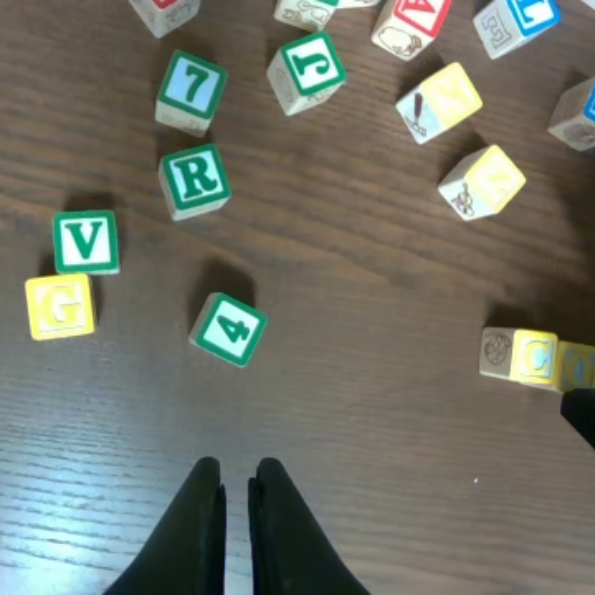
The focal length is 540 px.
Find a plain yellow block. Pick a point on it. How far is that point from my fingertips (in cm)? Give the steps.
Where the fingertips would meet: at (228, 488), depth ≈ 9.5 cm
Plain yellow block: at (58, 295), depth ≈ 26.4 cm
Ahead = object depth - fingertip depth = 26.4 - 9.5 = 16.9 cm
Right of the fingertips ≈ -8.5 cm
Down from the fingertips ≈ -3.5 cm
Distance = sqrt(ahead^2 + right^2 + down^2) = sqrt(16.9^2 + (-8.5)^2 + (-3.5)^2) = 19.2 cm
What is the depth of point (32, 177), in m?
0.292
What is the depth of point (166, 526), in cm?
6.8
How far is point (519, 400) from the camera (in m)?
0.345
